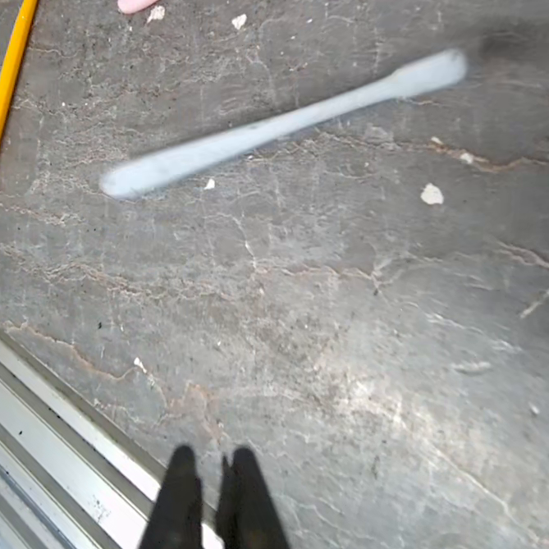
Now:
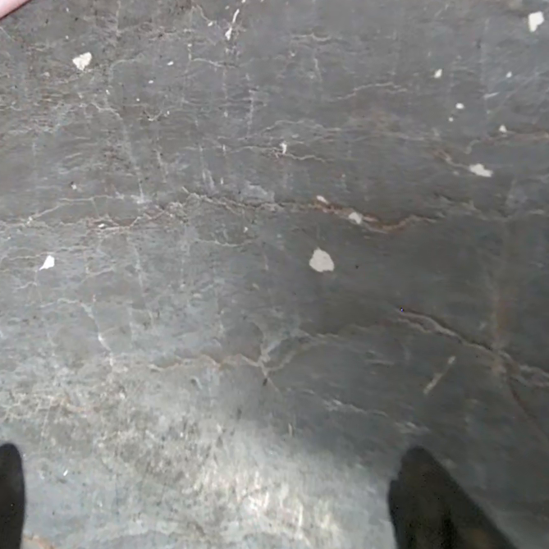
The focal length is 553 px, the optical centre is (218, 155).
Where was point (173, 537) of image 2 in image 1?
[296, 402]
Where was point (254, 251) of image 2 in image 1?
[373, 183]
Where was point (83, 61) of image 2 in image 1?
[239, 22]
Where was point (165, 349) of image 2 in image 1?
[295, 258]
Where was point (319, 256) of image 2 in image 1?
[430, 190]
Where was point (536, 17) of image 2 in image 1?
out of view
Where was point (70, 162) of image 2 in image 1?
[228, 105]
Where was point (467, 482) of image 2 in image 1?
on the gripper
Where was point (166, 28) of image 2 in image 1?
out of view
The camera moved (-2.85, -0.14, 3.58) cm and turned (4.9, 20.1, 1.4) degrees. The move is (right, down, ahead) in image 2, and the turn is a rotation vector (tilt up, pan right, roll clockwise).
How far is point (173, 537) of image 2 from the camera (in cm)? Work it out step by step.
In image 1: (296, 402)
Lens distortion: small, but non-square pixels can throw off triangulation
Estimated depth ≈ 17.6 cm
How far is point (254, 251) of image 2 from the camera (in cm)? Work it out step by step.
In image 1: (373, 183)
Lens distortion: small, but non-square pixels can throw off triangulation
Estimated depth ≈ 18.4 cm
